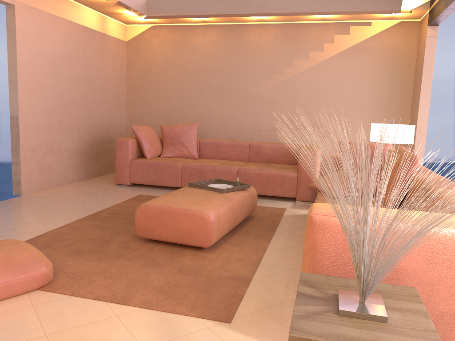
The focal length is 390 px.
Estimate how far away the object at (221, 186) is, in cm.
374.8
